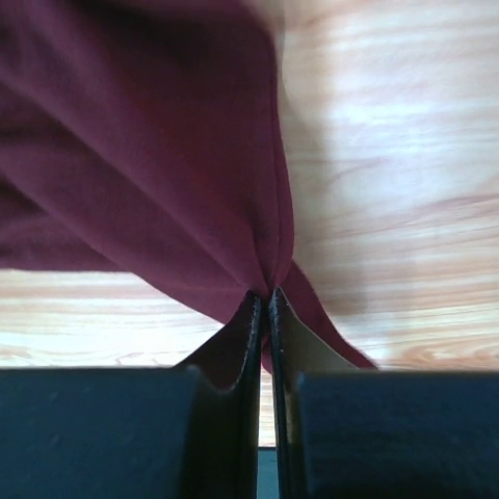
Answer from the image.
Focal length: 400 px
**Question:** What is the forward (approach-axis) distance from the jaw tips to the maroon cloth @ column 111, row 139?
1: 3.0 centimeters 2: 4.7 centimeters 3: 11.9 centimeters 4: 7.5 centimeters
**Answer:** 4

**Question:** Is the gripper pointing at the maroon cloth @ column 111, row 139 tightly enough, meaning within 3.3 centimeters?
1: No 2: Yes
**Answer:** 1

